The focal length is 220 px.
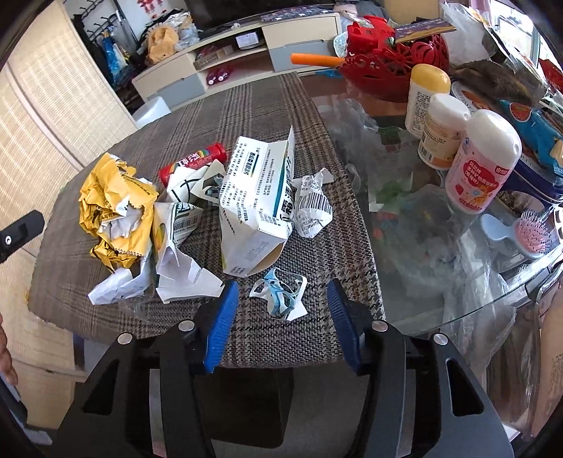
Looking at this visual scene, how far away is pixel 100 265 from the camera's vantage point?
0.252 meters

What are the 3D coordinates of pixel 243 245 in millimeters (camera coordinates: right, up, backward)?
(-27, -9, -151)

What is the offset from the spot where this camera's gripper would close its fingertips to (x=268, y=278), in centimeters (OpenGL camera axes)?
(-1.2, -0.3, -5.0)

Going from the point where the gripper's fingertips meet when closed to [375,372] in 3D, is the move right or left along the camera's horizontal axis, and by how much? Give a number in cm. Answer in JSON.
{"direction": "right", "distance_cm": 2.8}

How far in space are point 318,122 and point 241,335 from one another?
0.276 meters

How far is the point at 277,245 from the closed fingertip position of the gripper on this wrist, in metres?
0.035

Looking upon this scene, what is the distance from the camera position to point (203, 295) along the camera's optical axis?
0.582 feet

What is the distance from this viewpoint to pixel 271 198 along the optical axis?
0.186m

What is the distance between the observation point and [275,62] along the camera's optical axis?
109.4 centimetres

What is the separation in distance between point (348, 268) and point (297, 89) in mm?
341

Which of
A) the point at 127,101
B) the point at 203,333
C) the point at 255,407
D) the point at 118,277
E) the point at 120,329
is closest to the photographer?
the point at 203,333

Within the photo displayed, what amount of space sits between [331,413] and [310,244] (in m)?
0.481

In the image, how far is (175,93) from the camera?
3.941 ft

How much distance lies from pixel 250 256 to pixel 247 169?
85 mm

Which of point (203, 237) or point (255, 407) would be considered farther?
point (255, 407)

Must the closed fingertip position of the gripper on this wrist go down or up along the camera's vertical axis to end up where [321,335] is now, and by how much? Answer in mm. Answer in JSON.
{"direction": "down", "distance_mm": 45}

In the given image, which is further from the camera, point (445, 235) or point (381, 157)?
point (381, 157)

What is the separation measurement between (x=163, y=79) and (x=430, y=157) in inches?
65.12

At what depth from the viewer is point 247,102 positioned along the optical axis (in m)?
0.361

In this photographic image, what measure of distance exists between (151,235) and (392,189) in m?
0.321

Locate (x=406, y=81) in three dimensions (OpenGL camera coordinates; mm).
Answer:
(170, 203, -204)

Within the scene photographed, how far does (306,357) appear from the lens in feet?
0.489

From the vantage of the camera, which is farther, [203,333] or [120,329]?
[120,329]

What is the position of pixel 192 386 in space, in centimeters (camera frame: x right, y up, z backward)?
(-2.5, -4.4, -4.6)

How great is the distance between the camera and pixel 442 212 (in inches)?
8.31

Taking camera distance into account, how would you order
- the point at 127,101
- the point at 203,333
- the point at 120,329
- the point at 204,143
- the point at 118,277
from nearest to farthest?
the point at 203,333
the point at 118,277
the point at 120,329
the point at 204,143
the point at 127,101

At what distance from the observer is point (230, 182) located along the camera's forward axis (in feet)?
0.585
